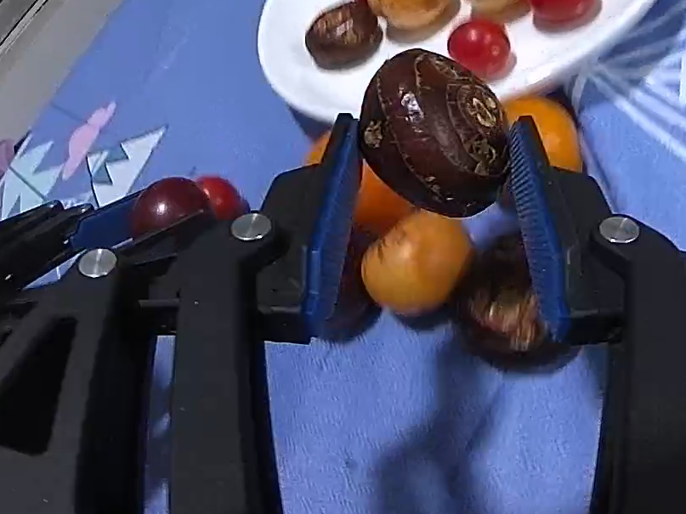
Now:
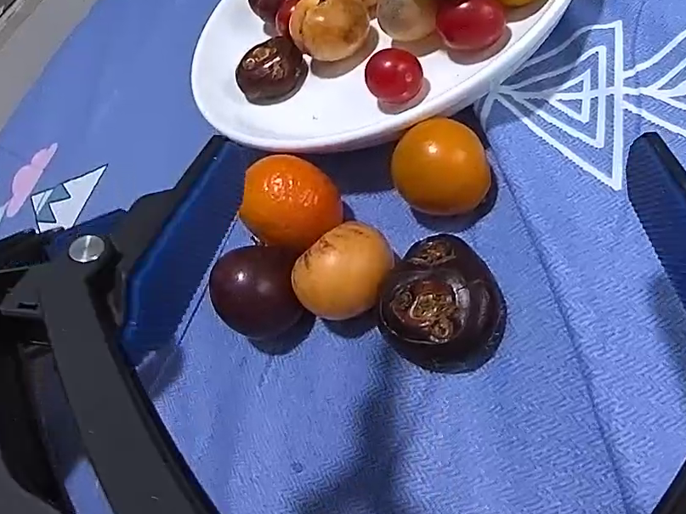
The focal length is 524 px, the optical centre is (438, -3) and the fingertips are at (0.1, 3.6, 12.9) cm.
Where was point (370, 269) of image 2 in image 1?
[448, 263]
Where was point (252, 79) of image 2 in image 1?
[322, 44]
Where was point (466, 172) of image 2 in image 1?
[559, 158]
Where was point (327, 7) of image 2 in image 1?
out of view
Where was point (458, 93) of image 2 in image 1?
[552, 72]
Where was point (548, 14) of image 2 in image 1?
out of view
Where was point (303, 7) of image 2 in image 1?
out of view
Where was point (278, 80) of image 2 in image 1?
[351, 46]
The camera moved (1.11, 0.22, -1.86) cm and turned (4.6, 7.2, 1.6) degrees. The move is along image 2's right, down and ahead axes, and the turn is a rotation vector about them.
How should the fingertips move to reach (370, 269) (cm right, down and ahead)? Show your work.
Same point in image 1: (448, 263)
Lens distortion: too large to triangulate
Depth by eye ~ 16.3 cm
Right of the camera ~ -2.4 cm
Down from the camera ~ 9.4 cm
Offset = (right, down, depth) - fingertips = (-2.4, 9.4, 16.3) - (0.1, 3.6, 12.9) = (-2.5, 5.8, 3.4) cm
Between the fingers? no
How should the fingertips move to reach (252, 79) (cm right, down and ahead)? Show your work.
Same point in image 1: (322, 44)
Lens distortion: too large to triangulate
Depth by eye ~ 28.1 cm
Right of the camera ~ -10.5 cm
Down from the camera ~ 4.6 cm
Offset = (right, down, depth) - fingertips = (-10.5, 4.6, 28.1) - (0.1, 3.6, 12.9) = (-10.6, 1.0, 15.2) cm
Between the fingers? no
